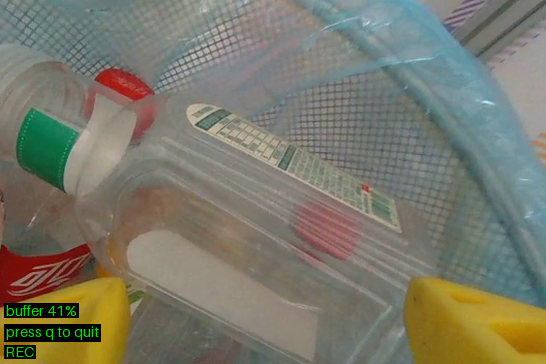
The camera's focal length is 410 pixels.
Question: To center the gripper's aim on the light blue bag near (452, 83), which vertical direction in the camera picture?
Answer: up

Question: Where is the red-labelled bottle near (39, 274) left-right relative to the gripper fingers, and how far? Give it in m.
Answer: 0.11 m to the left

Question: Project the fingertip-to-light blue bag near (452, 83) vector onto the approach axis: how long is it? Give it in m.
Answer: 0.07 m

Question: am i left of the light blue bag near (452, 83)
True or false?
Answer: true

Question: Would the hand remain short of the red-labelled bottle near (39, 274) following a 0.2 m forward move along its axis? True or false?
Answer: false

